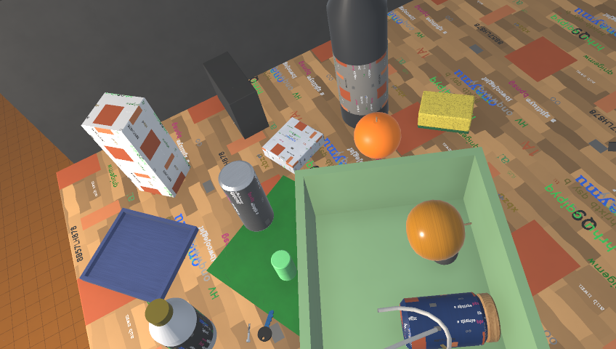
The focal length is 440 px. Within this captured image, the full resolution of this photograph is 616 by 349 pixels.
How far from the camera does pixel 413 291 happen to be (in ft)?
2.025

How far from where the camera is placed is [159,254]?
71.7 cm

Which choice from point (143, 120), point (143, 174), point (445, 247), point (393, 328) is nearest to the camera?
point (445, 247)

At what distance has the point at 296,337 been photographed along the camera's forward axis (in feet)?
2.006

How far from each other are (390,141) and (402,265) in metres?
0.199

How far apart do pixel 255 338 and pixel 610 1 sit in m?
0.938

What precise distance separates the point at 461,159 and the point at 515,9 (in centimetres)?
50.3

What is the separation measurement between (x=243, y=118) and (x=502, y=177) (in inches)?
17.74

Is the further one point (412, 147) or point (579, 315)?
point (412, 147)

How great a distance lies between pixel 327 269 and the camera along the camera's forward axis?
2.151 feet

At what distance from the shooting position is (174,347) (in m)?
0.555

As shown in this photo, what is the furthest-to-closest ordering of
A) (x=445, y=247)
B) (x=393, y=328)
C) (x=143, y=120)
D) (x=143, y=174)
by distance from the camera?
(x=143, y=174) > (x=143, y=120) > (x=393, y=328) > (x=445, y=247)

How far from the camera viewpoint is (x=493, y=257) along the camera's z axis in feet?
1.842

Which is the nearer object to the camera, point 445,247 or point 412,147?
point 445,247

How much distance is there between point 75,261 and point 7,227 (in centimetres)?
126.7

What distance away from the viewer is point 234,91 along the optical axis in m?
0.767

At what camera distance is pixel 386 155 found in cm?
72.7

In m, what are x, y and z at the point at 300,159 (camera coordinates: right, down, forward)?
(-0.013, -0.026, 0.755)

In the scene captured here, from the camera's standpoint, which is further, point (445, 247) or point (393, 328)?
point (393, 328)

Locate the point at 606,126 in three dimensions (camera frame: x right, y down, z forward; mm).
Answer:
(493, -80, 720)

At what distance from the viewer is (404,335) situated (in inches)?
21.56

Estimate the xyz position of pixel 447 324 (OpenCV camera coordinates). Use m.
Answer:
(0.168, 0.182, 0.527)

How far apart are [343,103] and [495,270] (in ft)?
1.207
